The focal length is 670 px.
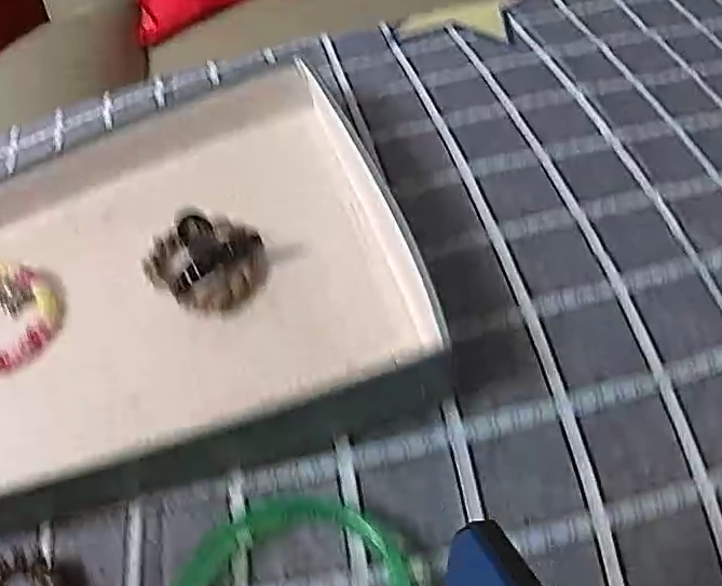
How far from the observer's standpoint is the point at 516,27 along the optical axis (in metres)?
0.39

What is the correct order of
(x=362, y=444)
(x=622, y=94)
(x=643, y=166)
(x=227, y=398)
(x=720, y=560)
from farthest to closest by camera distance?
(x=622, y=94) > (x=643, y=166) > (x=227, y=398) > (x=362, y=444) > (x=720, y=560)

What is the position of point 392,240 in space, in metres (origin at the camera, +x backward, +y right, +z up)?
(-0.270, 0.013, 0.021)

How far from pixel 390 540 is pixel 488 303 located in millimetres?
102

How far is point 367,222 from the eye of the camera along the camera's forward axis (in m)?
0.30

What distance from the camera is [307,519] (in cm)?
21.2

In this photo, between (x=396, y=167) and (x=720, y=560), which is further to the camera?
(x=396, y=167)

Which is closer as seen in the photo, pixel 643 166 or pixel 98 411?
pixel 98 411

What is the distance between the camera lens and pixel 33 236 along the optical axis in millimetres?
344

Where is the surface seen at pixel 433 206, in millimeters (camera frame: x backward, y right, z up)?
(-299, 33, 39)

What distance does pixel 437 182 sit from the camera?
0.31 metres

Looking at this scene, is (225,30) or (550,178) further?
(225,30)

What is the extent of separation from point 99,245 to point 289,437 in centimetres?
17.0

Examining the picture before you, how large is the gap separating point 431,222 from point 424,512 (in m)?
0.13

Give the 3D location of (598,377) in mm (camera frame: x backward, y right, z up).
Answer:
(-228, 87, -28)

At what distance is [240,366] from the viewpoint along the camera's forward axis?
256 millimetres

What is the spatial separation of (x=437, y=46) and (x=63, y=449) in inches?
12.34

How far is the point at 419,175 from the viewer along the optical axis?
31.5 cm

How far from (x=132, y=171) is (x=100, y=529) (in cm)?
21.3

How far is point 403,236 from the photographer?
245mm

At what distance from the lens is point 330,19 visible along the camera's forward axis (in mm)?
645

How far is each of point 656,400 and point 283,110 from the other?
0.25 metres

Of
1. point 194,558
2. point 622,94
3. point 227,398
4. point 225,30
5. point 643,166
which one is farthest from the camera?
point 225,30
